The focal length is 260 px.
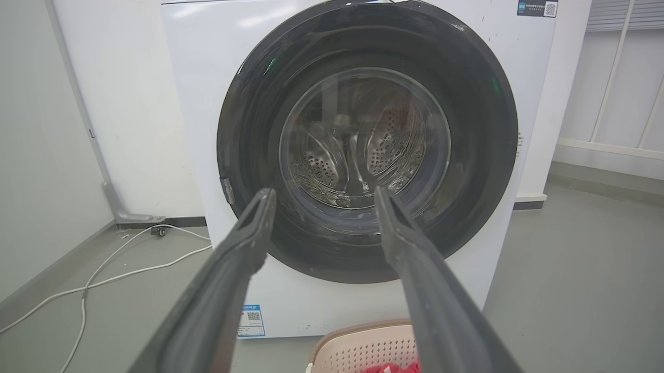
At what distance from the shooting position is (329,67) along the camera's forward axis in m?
0.395

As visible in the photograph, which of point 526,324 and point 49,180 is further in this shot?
point 49,180

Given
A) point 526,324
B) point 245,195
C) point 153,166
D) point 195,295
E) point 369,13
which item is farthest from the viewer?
point 153,166

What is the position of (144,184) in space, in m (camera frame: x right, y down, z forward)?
(-0.805, 0.030, 1.085)

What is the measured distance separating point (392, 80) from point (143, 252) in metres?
1.150

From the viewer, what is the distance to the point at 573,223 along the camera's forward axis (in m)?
1.056

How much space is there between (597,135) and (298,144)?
5.756 feet

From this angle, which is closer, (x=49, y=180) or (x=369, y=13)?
(x=369, y=13)

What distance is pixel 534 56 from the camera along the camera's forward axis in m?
0.396

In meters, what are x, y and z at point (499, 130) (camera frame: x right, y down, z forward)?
(0.271, -0.077, 0.401)

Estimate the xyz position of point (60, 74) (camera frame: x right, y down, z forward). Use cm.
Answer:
(-96.9, -37.1, 85.4)

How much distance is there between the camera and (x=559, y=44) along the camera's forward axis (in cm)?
92.1

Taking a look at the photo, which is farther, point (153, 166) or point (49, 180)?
point (153, 166)

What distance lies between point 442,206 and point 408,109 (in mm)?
190

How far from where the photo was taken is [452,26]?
34.5 centimetres

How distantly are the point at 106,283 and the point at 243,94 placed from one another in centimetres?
95.0

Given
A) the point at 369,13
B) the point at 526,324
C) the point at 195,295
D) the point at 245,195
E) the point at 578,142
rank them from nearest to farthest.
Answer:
1. the point at 195,295
2. the point at 369,13
3. the point at 245,195
4. the point at 526,324
5. the point at 578,142

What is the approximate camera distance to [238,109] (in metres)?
0.392

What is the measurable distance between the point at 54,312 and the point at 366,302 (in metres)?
0.970

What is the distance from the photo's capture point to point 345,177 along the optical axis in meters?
0.535

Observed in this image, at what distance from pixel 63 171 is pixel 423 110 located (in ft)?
3.998

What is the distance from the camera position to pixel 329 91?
43.5 cm

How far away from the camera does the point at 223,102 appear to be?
1.284 feet
